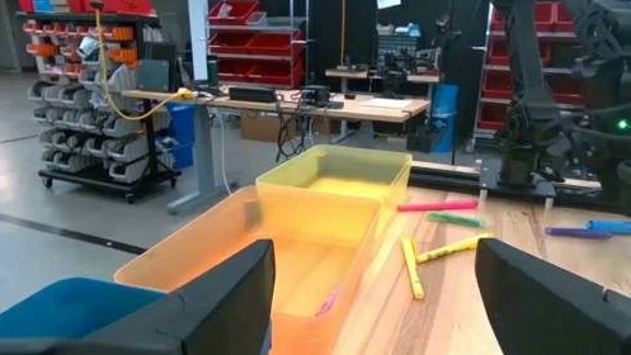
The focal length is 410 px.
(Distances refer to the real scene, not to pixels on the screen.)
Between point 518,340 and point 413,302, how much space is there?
35.0cm

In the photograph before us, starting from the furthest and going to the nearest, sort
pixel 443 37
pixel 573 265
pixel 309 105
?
pixel 443 37 > pixel 309 105 > pixel 573 265

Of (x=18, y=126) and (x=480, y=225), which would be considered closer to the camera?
(x=480, y=225)

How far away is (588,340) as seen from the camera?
62 mm

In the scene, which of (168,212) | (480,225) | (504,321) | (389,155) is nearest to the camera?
(504,321)

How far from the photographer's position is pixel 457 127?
4694 millimetres

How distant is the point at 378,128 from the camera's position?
272.1 cm

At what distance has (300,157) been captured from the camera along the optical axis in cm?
72.2

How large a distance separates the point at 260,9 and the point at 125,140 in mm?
2965

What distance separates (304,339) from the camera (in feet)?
0.973

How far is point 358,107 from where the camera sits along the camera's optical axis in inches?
85.95

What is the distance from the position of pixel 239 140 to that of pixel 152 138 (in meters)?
1.616

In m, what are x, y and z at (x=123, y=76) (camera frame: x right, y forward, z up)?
(-1.237, 2.755, 0.652)

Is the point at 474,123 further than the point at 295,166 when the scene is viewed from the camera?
Yes

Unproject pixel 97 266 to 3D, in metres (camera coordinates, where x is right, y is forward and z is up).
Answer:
(-1.139, 2.205, -0.470)

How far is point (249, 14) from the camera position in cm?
518.4

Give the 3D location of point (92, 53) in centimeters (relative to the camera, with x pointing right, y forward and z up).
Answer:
(-143.7, 275.6, 79.7)

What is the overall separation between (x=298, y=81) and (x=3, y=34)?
431.9cm

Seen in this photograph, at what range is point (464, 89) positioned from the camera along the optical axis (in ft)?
15.154

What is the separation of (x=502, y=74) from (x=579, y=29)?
426.8cm

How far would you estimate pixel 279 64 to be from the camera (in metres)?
5.172

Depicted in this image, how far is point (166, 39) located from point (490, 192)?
8.693 ft

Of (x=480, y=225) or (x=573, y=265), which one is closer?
(x=573, y=265)
